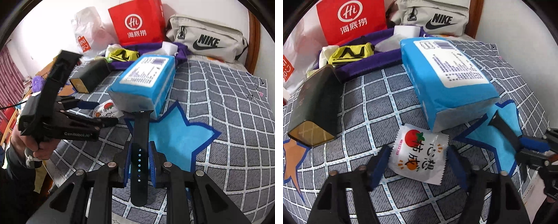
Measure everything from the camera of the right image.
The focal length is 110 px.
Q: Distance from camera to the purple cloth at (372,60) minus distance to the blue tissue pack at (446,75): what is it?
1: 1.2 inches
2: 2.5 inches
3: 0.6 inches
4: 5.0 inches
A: 2: 2.5 inches
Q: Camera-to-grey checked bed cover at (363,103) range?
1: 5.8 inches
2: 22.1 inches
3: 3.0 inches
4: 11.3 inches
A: 1: 5.8 inches
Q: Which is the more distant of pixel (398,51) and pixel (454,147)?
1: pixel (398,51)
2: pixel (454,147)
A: 1: pixel (398,51)
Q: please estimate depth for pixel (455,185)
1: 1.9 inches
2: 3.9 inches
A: 2: 3.9 inches
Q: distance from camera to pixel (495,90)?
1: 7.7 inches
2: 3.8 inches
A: 2: 3.8 inches
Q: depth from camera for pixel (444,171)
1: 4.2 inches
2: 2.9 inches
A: 1: 4.2 inches
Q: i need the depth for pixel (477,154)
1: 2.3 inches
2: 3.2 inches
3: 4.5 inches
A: 3: 4.5 inches
